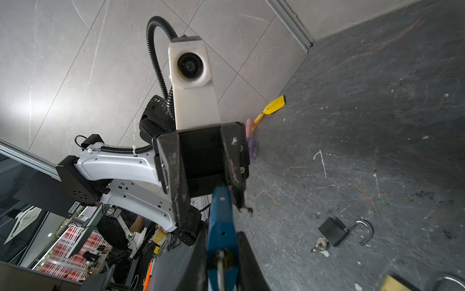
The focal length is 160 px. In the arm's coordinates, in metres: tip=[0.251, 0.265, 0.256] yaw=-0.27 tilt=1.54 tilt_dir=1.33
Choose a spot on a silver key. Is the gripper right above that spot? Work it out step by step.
Silver key: at (220, 264)
Going straight down, the gripper lands at: (220, 238)
Gap right in the picture ≈ 0.015 m
Gap up in the picture ≈ -0.023 m
Picture right, in the arm's axes = (cos(yaw), sin(yaw)) = (cos(-0.27), sin(-0.27)) = (0.964, -0.267)
Picture up, in the arm's axes = (-sin(yaw), cos(yaw)) = (0.267, 0.964)
Move = gap right * picture right + gap up * picture up = 0.015 * (0.964, -0.267) + (-0.023) * (0.267, 0.964) = (0.008, -0.026) m
New position = tip + move = (0.251, 0.265) + (0.008, -0.026) = (0.259, 0.239) m
Length of the move = sqrt(0.008^2 + (-0.026)^2) = 0.027 m
Lined up (within 0.02 m)? 0.027 >= 0.02, so no
